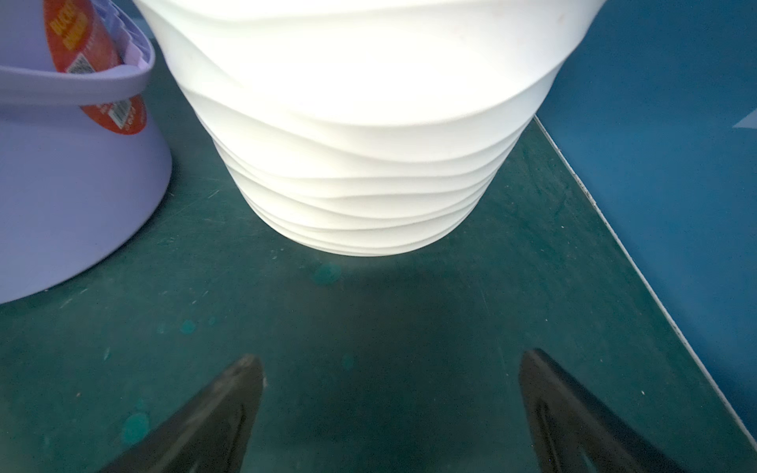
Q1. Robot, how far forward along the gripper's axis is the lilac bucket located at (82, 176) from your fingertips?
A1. Approx. 7.9 centimeters.

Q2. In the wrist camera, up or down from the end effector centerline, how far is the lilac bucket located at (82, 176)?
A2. 4.4 centimeters up.

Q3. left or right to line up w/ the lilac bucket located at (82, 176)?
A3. Left.

